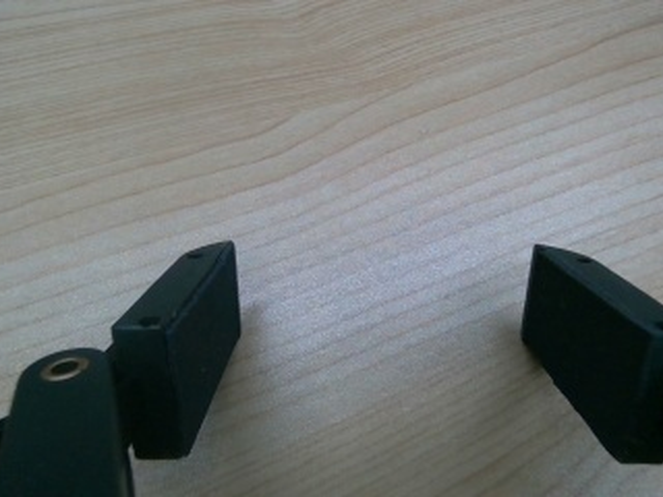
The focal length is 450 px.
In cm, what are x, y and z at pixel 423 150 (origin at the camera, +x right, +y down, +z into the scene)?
(2.9, -3.1, 13.9)

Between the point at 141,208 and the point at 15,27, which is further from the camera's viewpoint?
the point at 15,27

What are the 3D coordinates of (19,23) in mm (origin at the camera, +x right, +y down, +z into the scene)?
(-115, -83, 167)

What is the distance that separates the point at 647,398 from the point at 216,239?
10.2 centimetres

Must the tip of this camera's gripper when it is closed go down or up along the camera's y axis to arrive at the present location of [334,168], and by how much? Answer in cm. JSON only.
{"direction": "up", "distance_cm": 3.2}

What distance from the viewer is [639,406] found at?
0.216ft

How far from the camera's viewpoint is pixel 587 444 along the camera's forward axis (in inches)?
3.95

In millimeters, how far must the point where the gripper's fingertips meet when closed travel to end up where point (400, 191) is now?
32

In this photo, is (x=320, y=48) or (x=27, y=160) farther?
(x=320, y=48)

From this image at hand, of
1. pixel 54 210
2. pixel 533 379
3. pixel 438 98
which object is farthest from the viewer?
pixel 438 98

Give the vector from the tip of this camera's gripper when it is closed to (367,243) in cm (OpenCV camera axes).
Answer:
(-0.2, -0.9, 1.1)

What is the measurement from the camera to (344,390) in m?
0.106

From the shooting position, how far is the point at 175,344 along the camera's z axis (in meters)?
0.063

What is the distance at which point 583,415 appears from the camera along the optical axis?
78 millimetres

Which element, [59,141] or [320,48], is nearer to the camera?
[59,141]

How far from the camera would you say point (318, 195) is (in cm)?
13.1

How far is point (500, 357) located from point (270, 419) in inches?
2.26

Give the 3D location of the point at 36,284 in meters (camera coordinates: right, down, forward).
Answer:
(-0.077, 0.009, 0.118)

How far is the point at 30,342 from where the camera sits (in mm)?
111

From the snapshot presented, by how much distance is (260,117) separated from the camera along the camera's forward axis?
0.145 metres

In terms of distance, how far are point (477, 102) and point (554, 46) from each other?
0.043m

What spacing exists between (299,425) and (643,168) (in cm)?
12.7

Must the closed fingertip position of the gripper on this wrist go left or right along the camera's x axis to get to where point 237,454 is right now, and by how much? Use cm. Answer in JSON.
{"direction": "left", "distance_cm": 3.3}

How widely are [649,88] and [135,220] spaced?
0.571 feet

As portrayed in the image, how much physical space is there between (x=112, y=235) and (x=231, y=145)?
0.141ft

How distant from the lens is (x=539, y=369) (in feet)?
0.355

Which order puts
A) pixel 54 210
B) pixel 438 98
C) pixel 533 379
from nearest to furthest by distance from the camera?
pixel 533 379 → pixel 54 210 → pixel 438 98
